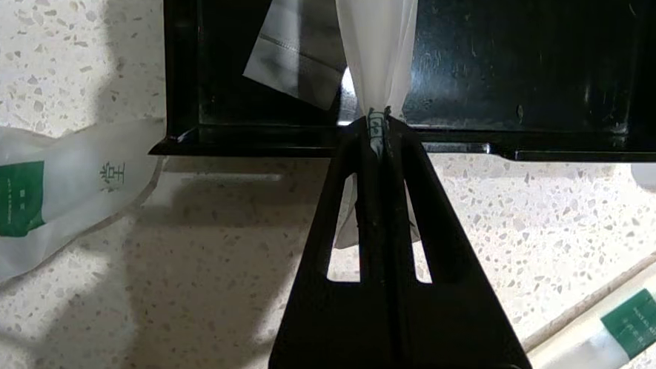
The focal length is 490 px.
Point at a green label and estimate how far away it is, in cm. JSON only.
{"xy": [637, 322], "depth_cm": 24.1}
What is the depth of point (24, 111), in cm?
21.2
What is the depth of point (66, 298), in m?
0.228
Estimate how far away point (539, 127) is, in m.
0.218
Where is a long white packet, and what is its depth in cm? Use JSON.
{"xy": [591, 348], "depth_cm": 24.1}
